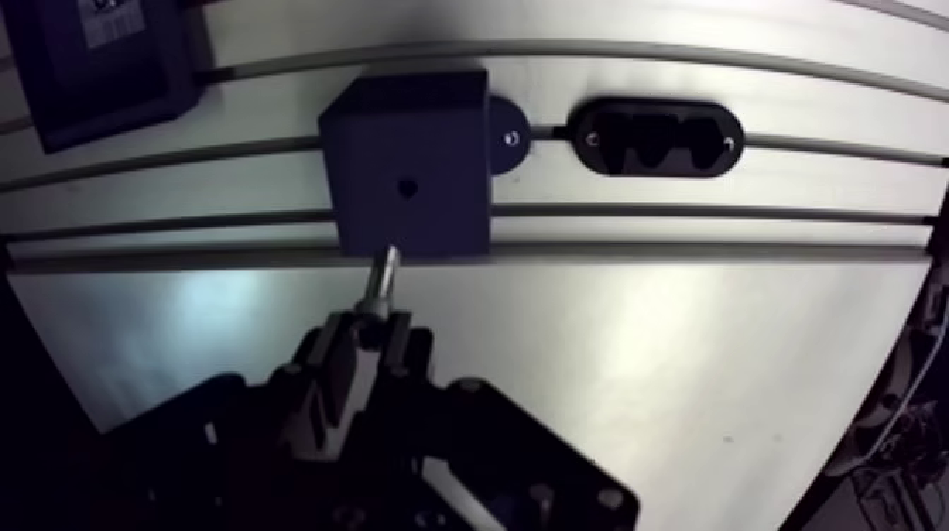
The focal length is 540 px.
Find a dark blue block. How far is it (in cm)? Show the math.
Location: (403, 126)
Edges: (326, 168), (489, 163)
Size in pixels = √((489 - 326)² + (168 - 163)²) = 163 px
Real size ≈ 7.4 cm
Distance = focal length · real size / size in pixels = 540 · 7.4 / 163 = 24.5 cm
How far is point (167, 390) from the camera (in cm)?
43.3
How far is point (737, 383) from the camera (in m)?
0.39
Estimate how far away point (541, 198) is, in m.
0.32
